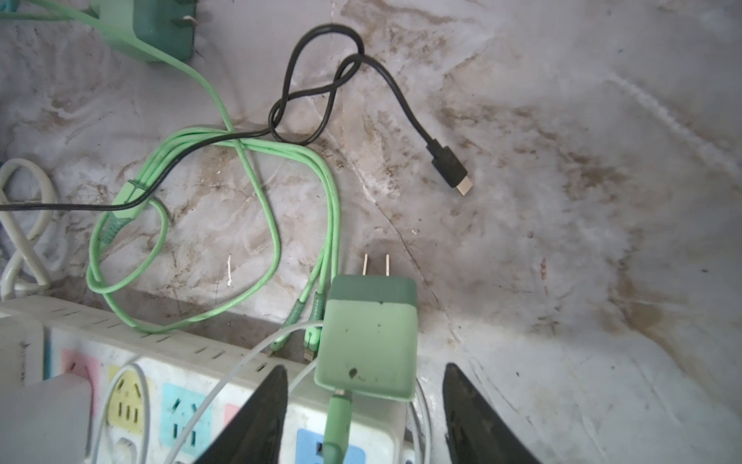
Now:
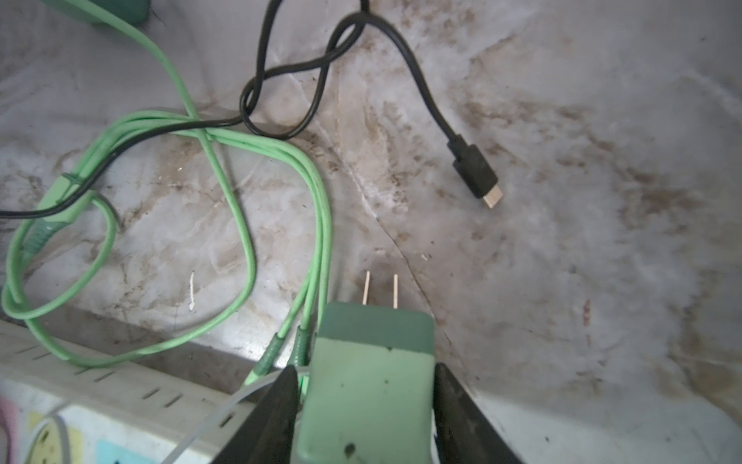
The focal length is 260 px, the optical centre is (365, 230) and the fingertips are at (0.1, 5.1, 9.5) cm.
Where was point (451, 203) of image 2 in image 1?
[433, 188]
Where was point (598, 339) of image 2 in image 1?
[553, 289]
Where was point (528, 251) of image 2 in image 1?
[495, 222]
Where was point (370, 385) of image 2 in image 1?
[367, 328]
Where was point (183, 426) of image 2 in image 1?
[227, 370]
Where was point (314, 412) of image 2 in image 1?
[326, 349]
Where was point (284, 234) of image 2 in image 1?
[302, 219]
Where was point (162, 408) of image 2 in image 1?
[210, 359]
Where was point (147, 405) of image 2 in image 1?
[199, 357]
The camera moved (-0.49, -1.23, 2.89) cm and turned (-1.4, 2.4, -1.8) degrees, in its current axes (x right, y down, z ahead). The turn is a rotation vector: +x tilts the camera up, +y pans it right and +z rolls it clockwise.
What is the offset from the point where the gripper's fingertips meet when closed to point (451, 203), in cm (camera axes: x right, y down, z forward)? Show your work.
In image 1: (433, 188)
Lens distortion: small
With the camera's turn undone = (433, 188) rotated by (1.4, -2.4, 1.8) degrees = (423, 184)
Shift in x = 423 − 451 = -28 px
Pixels from centre = 423 − 365 = 58 px
Depth = (focal length × move right − pixels from centre × move ahead) ÷ shift = (260 × (-0.49) − 58 × 2.89) ÷ (-28) = (-127.4 − 167.62) ÷ (-28) = -295.02 ÷ (-28) = 10.5 cm
Right of the camera = (x − centre x) × depth ÷ focal length = (451 − 365) × 10.5 ÷ 260 = 3.5 cm
Down from the camera = (y − centre y) × depth ÷ focal length = (203 − 230) × 10.5 ÷ 260 = -1.1 cm
Offset = (right, down, depth) − fingertips = (3.5, -1.1, 10.5) − (0.1, 5.1, 9.5) = (3.4, -6.2, 1.0) cm
Between the fingers? no
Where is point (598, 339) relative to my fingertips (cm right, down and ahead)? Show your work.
In image 1: (553, 289)
Lens distortion: small
With the camera's turn undone = (553, 289) rotated by (1.4, -2.4, 1.8) degrees = (534, 286)
Shift in x = 534 − 598 = -64 px
Pixels from centre = 534 − 365 = 169 px
Depth = (focal length × move right − pixels from centre × move ahead) ÷ shift = (260 × (-0.49) − 169 × 2.89) ÷ (-64) = (-127.4 − 488.41) ÷ (-64) = -615.81 ÷ (-64) = 9.6 cm
Right of the camera ≈ 8.7 cm
Down from the camera ≈ 3.8 cm
Offset = (right, down, depth) − fingertips = (8.7, 3.8, 9.6) − (0.1, 5.1, 9.5) = (8.6, -1.3, 0.1) cm
Between the fingers? no
